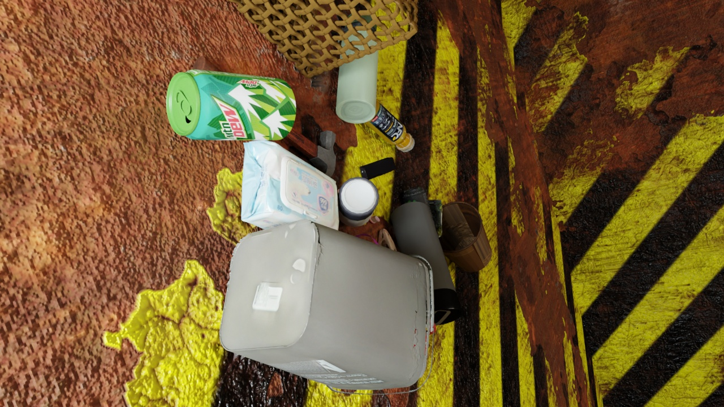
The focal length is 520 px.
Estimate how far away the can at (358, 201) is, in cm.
87.1
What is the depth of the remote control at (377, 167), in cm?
107.0
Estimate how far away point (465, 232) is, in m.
1.213
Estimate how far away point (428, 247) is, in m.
0.970
